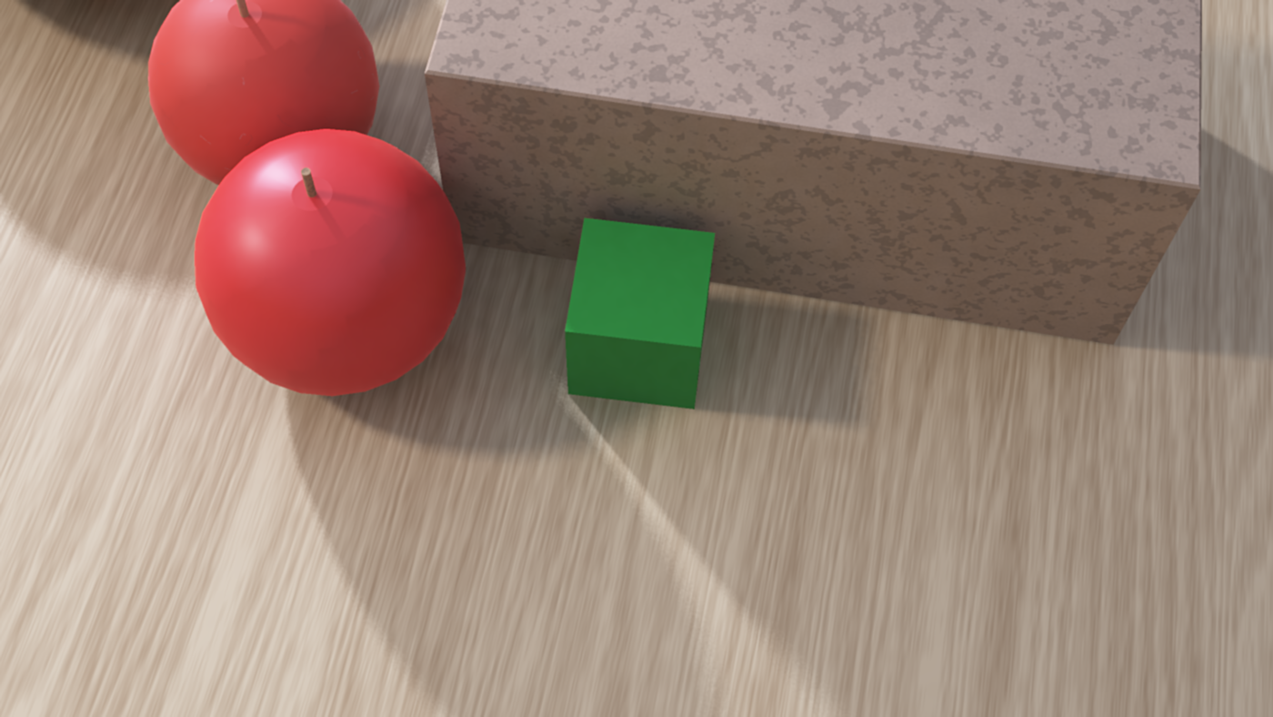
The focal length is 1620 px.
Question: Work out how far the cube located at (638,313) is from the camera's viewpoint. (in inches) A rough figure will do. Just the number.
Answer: 18

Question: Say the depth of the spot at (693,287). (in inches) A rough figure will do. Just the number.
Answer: 18

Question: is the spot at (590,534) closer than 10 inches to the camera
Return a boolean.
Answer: false

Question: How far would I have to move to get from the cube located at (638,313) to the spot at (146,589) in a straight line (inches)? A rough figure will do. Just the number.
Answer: 6

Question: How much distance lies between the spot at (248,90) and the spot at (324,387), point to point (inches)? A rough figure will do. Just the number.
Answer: 4

